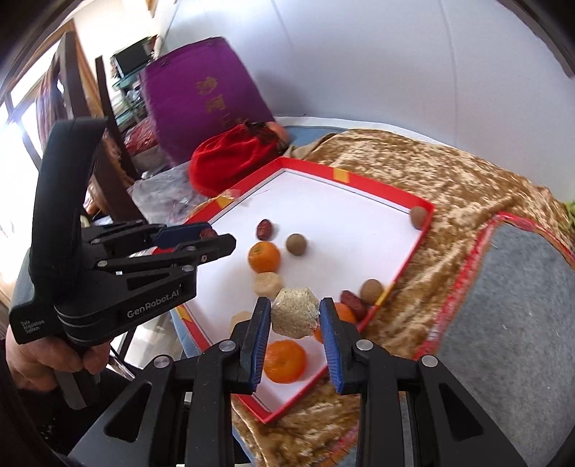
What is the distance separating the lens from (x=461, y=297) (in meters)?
0.155

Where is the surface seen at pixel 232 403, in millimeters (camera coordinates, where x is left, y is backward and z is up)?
(49, -140, -127)

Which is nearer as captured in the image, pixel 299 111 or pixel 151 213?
pixel 151 213

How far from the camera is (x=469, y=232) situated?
190 mm

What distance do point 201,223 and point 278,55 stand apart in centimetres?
56.9

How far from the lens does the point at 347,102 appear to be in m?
0.425

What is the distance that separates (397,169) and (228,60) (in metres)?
0.428

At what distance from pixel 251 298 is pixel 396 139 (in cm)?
35.5

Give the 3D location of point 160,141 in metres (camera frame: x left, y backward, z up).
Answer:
(0.316, -0.417, 0.250)

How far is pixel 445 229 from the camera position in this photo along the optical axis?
0.202 m

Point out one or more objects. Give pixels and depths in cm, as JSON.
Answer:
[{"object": "beige faceted cake", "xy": [295, 317], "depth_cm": 11.1}]

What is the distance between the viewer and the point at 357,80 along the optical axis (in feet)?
1.173

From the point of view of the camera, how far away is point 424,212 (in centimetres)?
20.8

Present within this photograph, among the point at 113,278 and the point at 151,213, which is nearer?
the point at 113,278

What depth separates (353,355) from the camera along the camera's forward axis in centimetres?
7.3

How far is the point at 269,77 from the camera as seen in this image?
53.9cm

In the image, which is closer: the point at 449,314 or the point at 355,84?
the point at 449,314

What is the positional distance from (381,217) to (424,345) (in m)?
0.155
